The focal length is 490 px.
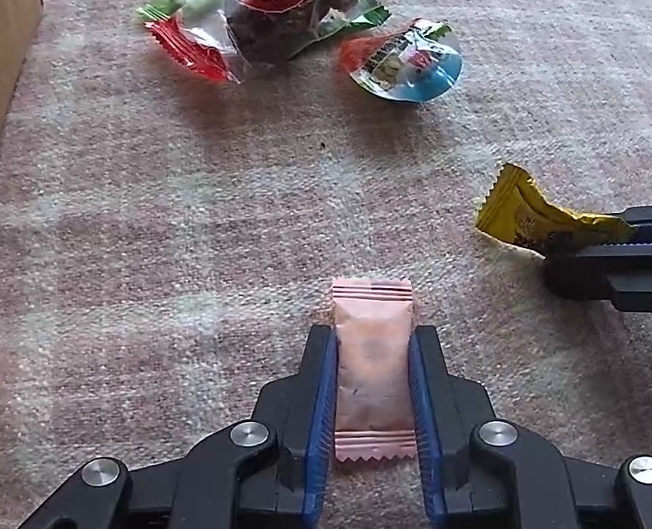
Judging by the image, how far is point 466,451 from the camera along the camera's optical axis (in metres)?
0.08

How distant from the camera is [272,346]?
0.13 meters

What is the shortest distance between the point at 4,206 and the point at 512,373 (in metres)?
0.17

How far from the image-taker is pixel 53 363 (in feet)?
0.39

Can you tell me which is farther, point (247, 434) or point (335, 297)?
point (335, 297)

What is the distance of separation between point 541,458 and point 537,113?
14.6 cm

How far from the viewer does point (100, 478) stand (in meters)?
0.07

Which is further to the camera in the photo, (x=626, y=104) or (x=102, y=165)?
(x=626, y=104)

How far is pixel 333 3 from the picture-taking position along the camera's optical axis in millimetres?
152

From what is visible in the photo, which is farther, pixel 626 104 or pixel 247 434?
pixel 626 104

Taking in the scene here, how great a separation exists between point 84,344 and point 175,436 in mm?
36

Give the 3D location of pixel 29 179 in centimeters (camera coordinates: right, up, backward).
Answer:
(-10.1, 2.6, -14.2)

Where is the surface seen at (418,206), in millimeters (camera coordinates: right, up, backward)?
(29, 18, -152)

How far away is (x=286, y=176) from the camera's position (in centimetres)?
15.2

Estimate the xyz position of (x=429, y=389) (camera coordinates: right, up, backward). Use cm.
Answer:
(2.1, -2.6, -9.6)

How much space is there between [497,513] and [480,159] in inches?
4.90

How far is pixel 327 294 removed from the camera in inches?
5.40

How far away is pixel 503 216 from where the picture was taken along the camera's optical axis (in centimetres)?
14.1

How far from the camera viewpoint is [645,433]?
12.5 centimetres

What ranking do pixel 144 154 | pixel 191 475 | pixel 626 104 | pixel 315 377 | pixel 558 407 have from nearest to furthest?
pixel 191 475 → pixel 315 377 → pixel 558 407 → pixel 144 154 → pixel 626 104

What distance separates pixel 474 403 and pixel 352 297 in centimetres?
4.8

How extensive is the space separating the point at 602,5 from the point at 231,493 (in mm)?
287

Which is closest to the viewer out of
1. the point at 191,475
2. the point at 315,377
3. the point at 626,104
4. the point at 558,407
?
the point at 191,475
